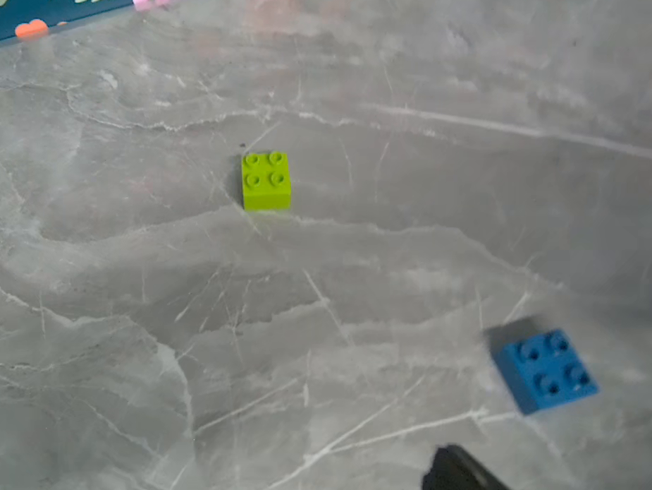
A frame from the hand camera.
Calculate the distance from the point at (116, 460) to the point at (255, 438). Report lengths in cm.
7.7 cm
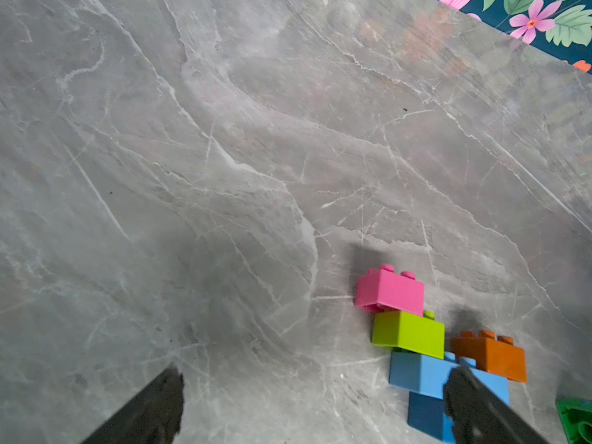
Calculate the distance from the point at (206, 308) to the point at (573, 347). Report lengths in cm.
29.7 cm
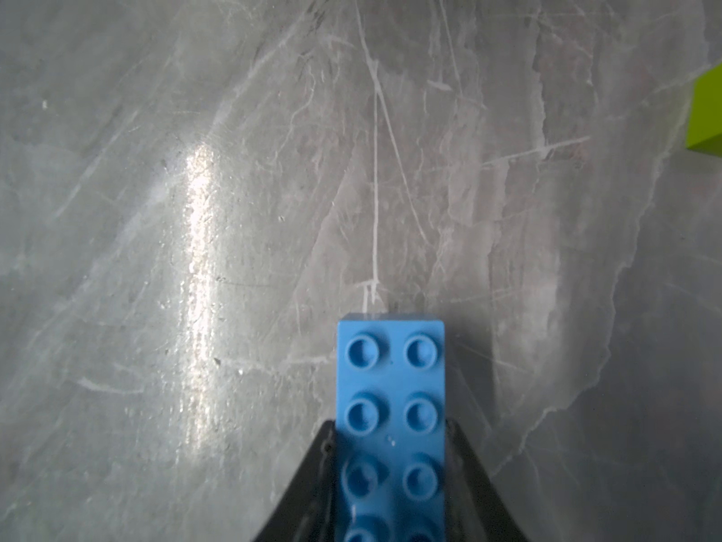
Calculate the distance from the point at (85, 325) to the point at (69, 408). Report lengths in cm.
3.2 cm
